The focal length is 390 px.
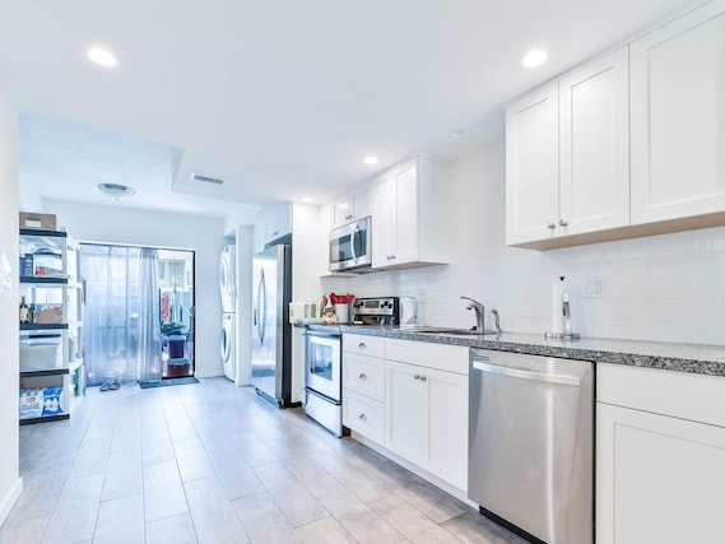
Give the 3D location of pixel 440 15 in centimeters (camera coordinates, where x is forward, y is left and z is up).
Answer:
(155, -32, 103)

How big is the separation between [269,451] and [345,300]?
1.70 metres

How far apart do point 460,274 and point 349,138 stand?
1.29m

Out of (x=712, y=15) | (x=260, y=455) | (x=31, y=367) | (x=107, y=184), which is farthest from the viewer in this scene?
(x=107, y=184)

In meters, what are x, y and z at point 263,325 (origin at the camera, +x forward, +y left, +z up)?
(4.63, 1.16, -0.63)

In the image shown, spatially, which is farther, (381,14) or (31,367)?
(31,367)

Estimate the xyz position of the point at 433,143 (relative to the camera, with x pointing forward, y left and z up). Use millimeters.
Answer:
(2751, -512, 917)

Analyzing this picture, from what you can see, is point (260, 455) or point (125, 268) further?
point (125, 268)

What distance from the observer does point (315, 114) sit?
2.40m

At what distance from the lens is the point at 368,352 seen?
2901 millimetres

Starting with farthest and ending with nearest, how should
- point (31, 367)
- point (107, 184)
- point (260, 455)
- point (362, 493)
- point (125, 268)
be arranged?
1. point (125, 268)
2. point (107, 184)
3. point (31, 367)
4. point (260, 455)
5. point (362, 493)

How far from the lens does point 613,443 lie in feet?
4.55

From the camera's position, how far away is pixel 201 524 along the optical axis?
199 cm

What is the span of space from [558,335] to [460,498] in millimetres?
1061

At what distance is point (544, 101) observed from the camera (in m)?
1.98

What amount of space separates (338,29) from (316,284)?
302 centimetres

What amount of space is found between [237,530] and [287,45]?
7.56 feet

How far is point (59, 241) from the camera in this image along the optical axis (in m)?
4.06

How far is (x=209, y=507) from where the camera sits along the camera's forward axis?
2.14 metres

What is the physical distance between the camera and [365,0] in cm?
149

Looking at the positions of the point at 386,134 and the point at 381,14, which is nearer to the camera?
the point at 381,14

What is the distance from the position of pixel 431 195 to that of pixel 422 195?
0.29 feet

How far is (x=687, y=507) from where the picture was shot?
1.19 meters
